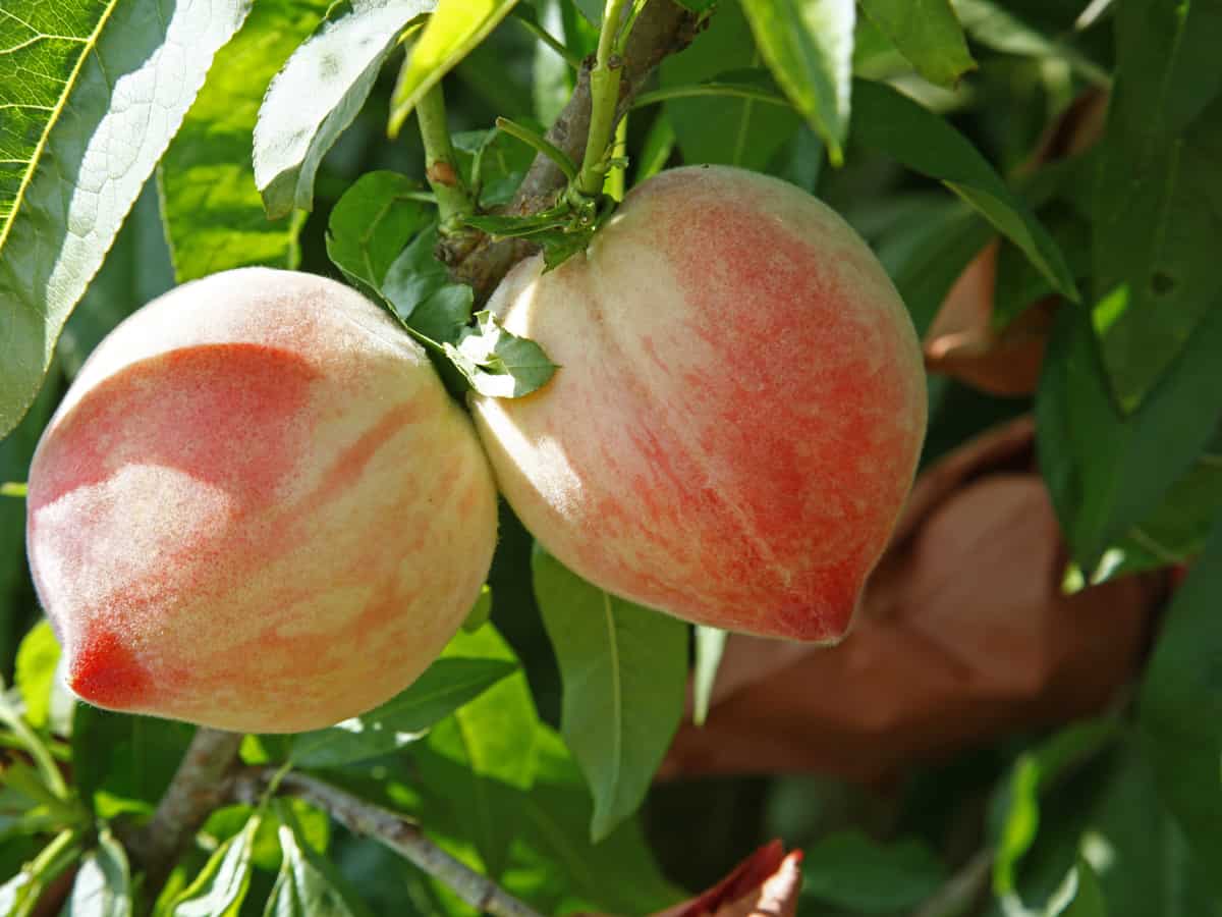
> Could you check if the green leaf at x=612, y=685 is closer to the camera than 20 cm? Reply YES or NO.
NO
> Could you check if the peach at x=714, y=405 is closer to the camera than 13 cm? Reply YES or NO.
NO
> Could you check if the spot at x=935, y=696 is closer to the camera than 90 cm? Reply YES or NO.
YES
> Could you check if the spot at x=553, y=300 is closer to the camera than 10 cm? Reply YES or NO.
NO
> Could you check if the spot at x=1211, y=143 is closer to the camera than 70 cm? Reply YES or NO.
YES
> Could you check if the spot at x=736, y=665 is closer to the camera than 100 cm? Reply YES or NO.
YES
